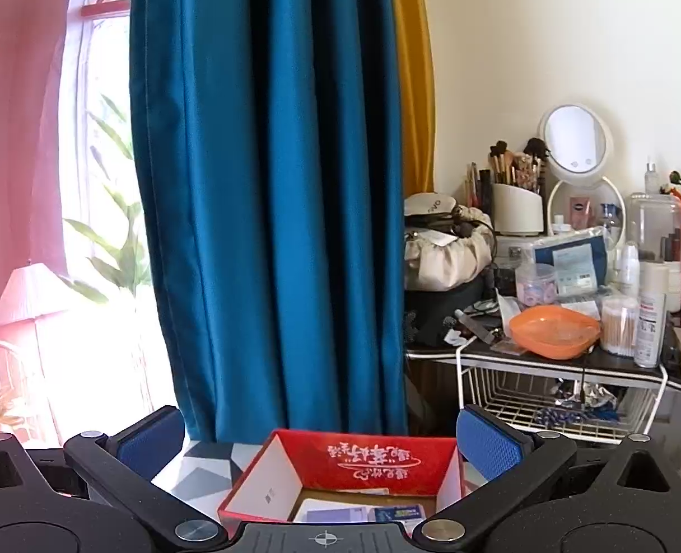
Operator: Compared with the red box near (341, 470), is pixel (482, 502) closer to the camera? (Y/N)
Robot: Y
